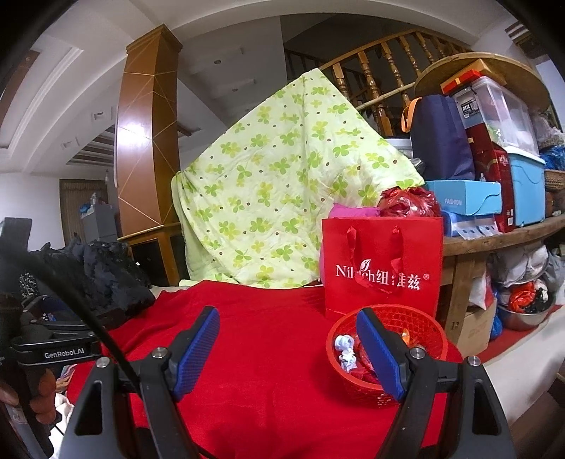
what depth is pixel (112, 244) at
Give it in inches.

42.2 in

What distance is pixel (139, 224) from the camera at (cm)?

120.0 cm

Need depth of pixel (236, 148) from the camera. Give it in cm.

130.7 cm

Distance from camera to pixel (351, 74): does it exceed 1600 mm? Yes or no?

yes

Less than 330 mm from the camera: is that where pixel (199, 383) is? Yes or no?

no

